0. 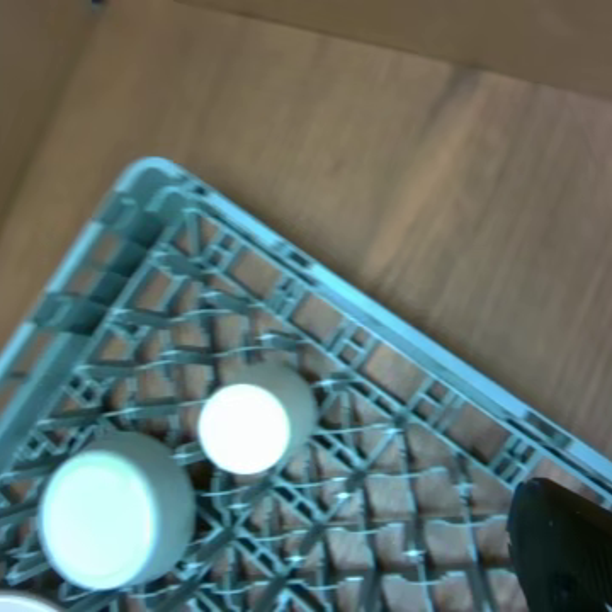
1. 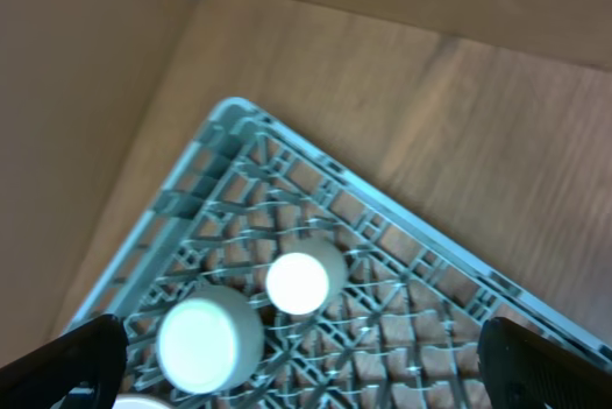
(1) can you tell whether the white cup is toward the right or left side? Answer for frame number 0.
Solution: Left
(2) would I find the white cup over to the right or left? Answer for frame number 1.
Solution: Left
